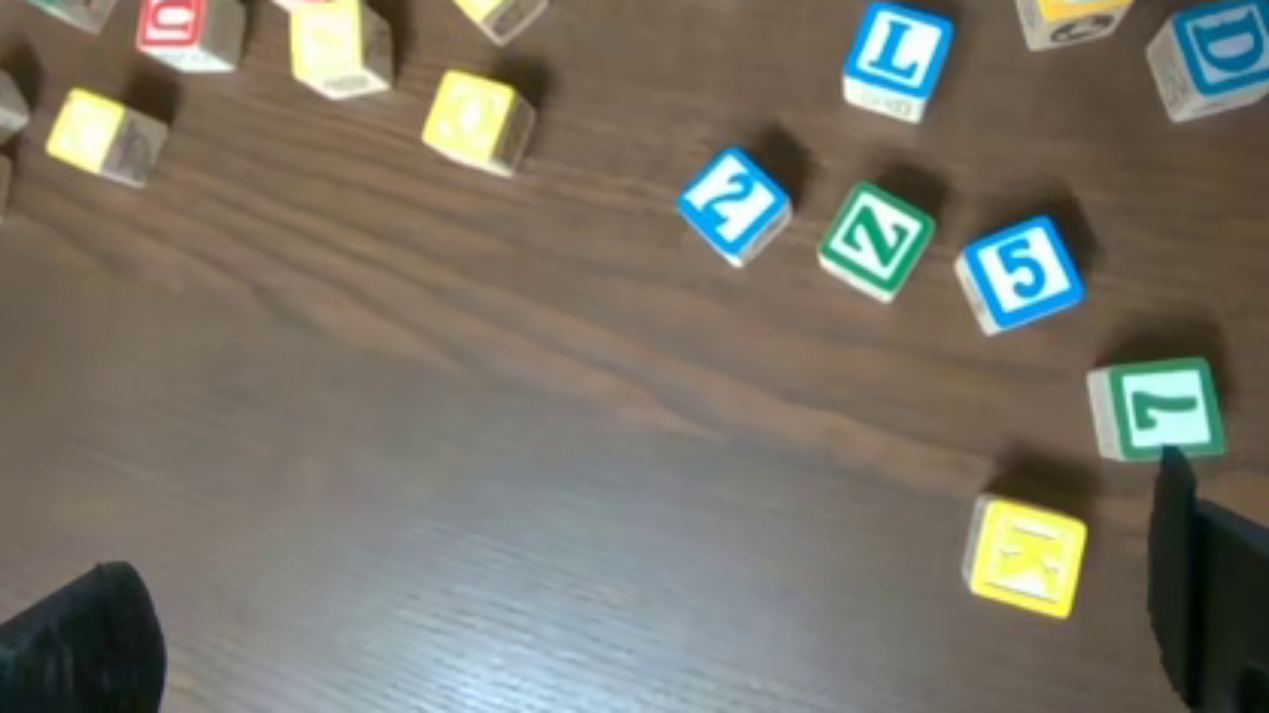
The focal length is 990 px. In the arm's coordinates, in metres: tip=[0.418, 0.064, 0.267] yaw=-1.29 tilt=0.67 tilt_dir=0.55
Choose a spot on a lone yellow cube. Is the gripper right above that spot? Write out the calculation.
Lone yellow cube: at (1030, 553)
Spot straight below the gripper: (781, 503)
Offset right in the image ≈ 0.079 m
Offset up in the image ≈ -0.014 m
Image right, in the arm's axes = (cos(yaw), sin(yaw)) = (cos(-1.29), sin(-1.29)) = (0.277, -0.961)
Image up, in the arm's axes = (-sin(yaw), cos(yaw)) = (0.961, 0.277)
Move = offset right * image right + offset up * image up = 0.079 * (0.277, -0.961) + (-0.014) * (0.961, 0.277) = (0.008, -0.080) m
New position = tip + move = (0.418, 0.064) + (0.008, -0.080) = (0.426, -0.016) m
Length of the move = sqrt(0.008^2 + (-0.080)^2) = 0.080 m
Lined up (within 0.02 m)? 0.080 >= 0.02, so no
